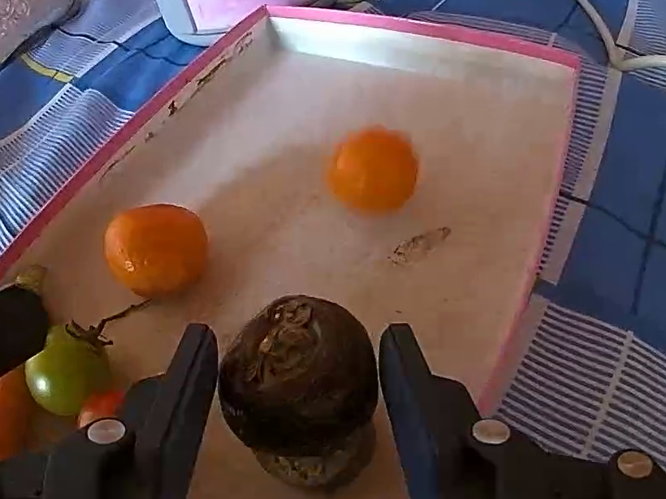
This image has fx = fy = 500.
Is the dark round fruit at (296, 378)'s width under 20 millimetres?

nope

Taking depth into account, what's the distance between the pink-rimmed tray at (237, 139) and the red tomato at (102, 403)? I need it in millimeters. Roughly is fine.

Looks like 149 millimetres.

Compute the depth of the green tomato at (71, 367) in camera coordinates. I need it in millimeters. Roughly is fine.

The depth is 149 millimetres.

